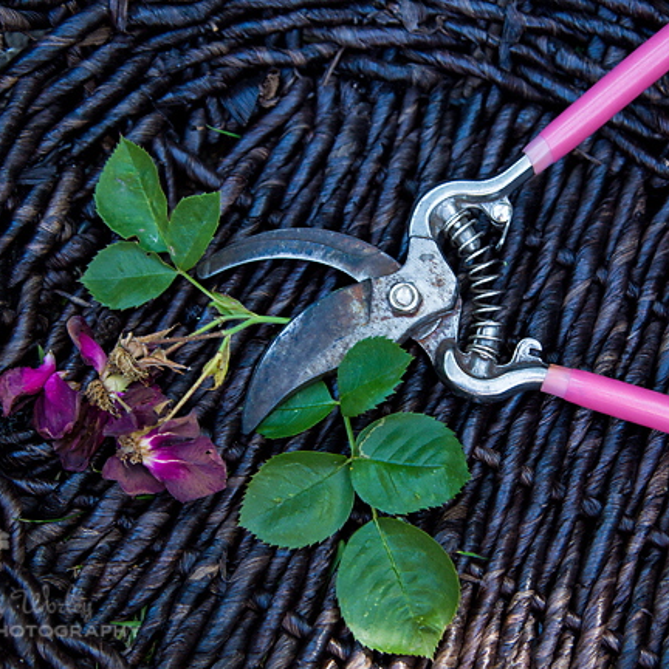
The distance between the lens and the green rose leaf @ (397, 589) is 26.5 cm.
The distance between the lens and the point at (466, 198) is 30.2 cm.
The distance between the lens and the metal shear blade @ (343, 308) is 29.0 cm.
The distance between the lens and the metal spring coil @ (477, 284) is 30.7 cm.
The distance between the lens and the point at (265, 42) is 32.5 cm.
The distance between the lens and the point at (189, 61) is 31.7 cm.
